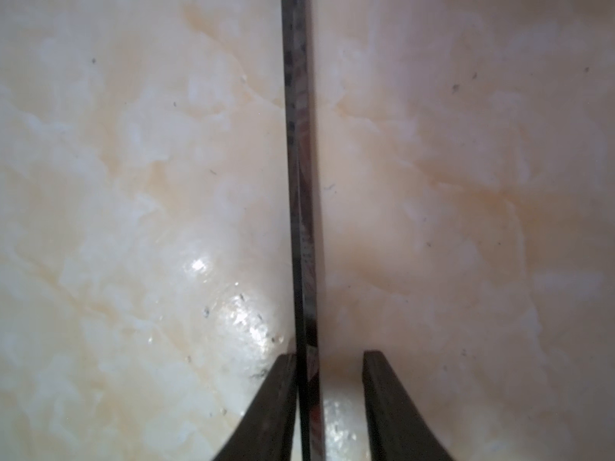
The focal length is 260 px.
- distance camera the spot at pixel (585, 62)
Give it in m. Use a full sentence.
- Along the camera's viewing axis, the spot at pixel (585, 62) is 0.080 m out.
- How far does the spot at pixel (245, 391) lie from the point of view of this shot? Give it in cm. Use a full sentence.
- The distance from the camera to the spot at pixel (245, 391) is 10.1 cm.
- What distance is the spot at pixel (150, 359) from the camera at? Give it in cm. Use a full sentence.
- The depth of the spot at pixel (150, 359) is 10.5 cm.
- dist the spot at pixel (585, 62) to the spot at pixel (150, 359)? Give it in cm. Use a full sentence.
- The straight-line distance between the spot at pixel (585, 62) and the spot at pixel (150, 359) is 18.6 cm.
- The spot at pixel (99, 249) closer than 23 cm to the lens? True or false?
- true
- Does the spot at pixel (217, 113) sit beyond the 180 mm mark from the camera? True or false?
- false
